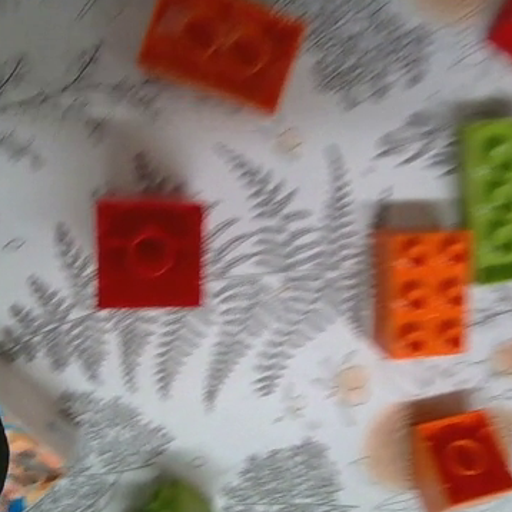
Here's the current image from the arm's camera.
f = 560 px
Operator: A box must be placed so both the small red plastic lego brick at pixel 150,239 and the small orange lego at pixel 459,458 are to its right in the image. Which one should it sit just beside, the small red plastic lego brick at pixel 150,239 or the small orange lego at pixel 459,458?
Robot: the small red plastic lego brick
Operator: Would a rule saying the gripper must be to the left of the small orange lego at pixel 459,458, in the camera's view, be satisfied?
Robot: yes
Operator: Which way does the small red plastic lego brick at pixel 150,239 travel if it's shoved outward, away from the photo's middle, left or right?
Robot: left
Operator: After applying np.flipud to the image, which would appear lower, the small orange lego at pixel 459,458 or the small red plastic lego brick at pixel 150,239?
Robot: the small red plastic lego brick
